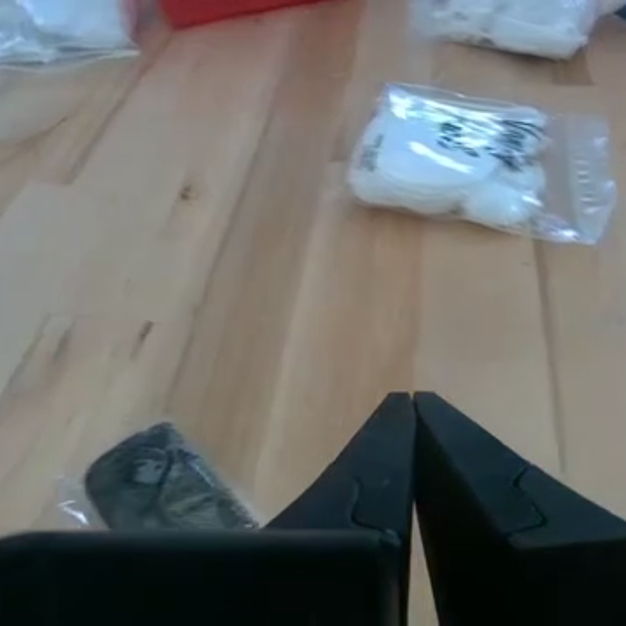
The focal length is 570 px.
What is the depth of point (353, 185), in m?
0.223
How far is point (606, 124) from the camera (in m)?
0.275
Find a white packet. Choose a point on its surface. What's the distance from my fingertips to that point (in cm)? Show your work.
Where the fingertips would meet: at (419, 416), depth ≈ 11.0 cm
White packet: at (496, 164), depth ≈ 22.8 cm
Ahead = object depth - fingertip depth = 22.8 - 11.0 = 11.8 cm
Right of the fingertips ≈ 4.2 cm
Down from the fingertips ≈ -8.1 cm
Total distance = √(ahead² + right² + down²) = √(11.8² + 4.2² + (-8.1)²) = 14.9 cm
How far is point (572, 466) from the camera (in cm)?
16.3
